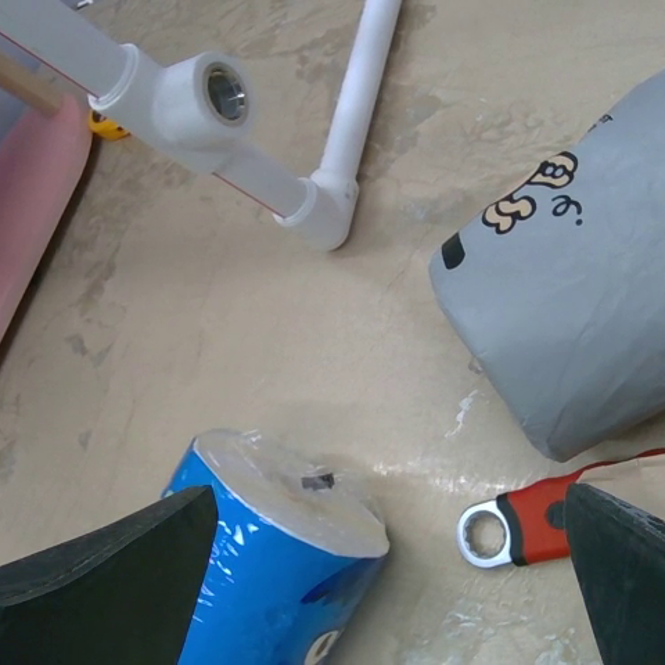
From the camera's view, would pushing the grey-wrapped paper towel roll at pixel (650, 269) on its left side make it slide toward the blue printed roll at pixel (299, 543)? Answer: No.
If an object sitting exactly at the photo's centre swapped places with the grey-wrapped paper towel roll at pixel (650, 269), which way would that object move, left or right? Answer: Right.
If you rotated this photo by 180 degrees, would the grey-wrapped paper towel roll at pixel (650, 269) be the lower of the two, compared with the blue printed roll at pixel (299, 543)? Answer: Yes.
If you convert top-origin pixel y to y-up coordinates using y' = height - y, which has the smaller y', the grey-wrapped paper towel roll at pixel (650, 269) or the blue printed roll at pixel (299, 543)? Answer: The blue printed roll.
